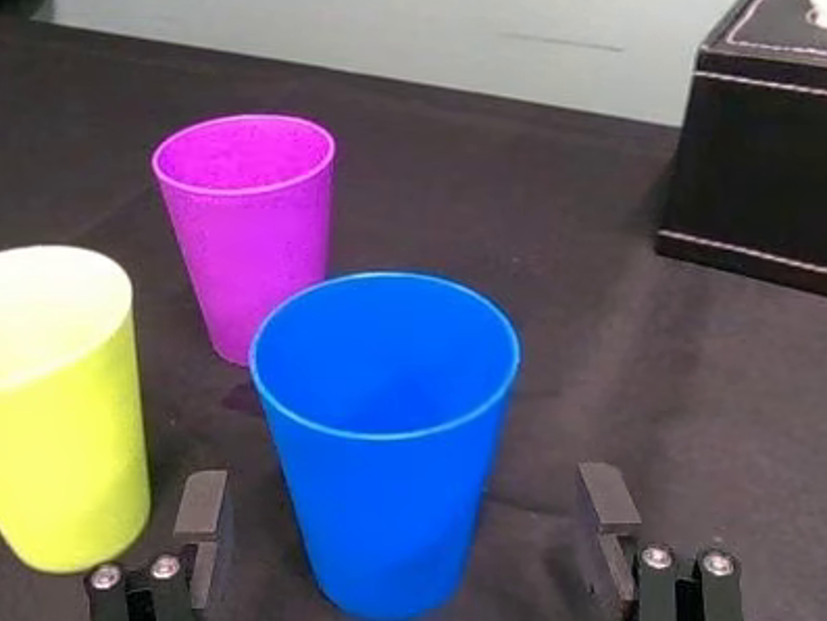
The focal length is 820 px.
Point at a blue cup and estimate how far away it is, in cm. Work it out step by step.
Pixel: (386, 371)
Edge pixels: (359, 276), (455, 584)
Span in the image = √((455 − 359)² + (584 − 276)²) = 323 px
True span ≈ 8.9 cm
Depth = focal length × true span ÷ span in the image = 820 × 8.9 ÷ 323 = 22.6 cm
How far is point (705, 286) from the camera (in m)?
0.353
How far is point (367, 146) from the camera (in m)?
0.477
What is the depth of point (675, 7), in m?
0.689
